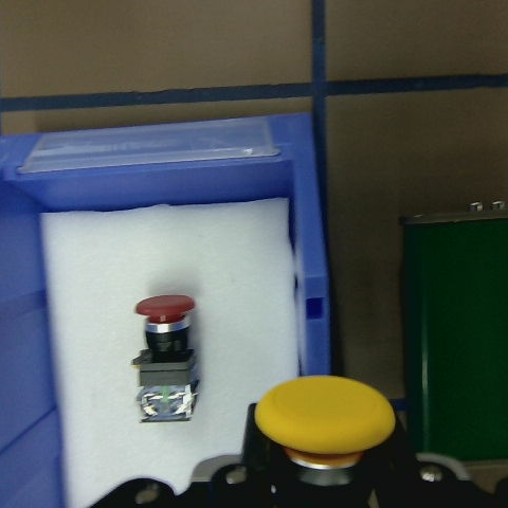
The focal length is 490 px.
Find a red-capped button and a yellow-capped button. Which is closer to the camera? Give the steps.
Red-capped button: at (165, 307), depth ~ 30.8 cm
Yellow-capped button: at (334, 415), depth ~ 13.6 cm
Comparison: 13.6 < 30.8
Closer: yellow-capped button
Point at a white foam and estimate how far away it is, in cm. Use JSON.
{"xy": [221, 254], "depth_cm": 34.0}
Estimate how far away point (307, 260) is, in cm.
23.8
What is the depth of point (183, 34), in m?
0.354
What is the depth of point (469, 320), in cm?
30.5
